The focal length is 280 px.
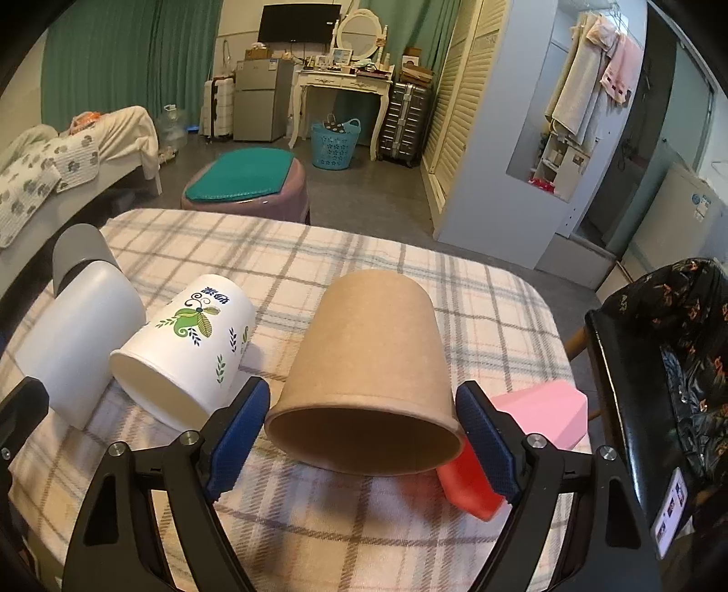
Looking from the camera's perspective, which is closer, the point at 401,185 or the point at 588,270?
the point at 588,270

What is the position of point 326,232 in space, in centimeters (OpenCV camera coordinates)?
(-4.0, -7.9, 29.3)

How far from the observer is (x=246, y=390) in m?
0.10

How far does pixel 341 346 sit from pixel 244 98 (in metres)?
2.65

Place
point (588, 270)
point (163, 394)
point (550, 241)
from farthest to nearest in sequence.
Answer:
point (588, 270)
point (550, 241)
point (163, 394)

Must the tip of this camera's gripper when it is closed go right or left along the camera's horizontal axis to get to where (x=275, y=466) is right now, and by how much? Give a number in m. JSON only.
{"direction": "left", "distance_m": 0.051}

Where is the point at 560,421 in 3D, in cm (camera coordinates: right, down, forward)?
(10.7, 6.3, 11.5)

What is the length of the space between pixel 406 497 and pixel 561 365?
19.5 centimetres

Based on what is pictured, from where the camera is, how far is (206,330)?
0.12 metres

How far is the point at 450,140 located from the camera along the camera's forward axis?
136.9 centimetres

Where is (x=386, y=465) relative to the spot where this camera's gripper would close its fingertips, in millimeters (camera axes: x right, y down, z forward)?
(12, 52, 9)

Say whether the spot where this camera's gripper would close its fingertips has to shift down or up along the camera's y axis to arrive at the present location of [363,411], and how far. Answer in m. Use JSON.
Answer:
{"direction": "down", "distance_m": 0.026}

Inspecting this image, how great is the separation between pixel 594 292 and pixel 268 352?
2.02 metres

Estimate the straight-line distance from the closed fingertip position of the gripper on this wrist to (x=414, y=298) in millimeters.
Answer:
49

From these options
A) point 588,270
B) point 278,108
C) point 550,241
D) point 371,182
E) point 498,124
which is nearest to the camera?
point 498,124

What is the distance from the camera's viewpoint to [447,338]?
221 millimetres

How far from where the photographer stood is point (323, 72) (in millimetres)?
1575

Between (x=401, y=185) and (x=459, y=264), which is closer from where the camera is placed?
(x=459, y=264)

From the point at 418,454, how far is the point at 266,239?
0.24 metres

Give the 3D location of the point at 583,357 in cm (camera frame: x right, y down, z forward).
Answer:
(104.8, 24.5, 102.3)

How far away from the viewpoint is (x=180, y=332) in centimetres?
11.2

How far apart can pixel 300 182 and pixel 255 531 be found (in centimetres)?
55.4

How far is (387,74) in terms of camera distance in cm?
163.6

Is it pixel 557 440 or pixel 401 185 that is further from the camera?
pixel 401 185

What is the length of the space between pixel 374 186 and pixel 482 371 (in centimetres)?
171.9

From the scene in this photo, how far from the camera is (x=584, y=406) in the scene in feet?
0.42

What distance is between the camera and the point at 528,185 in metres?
1.03
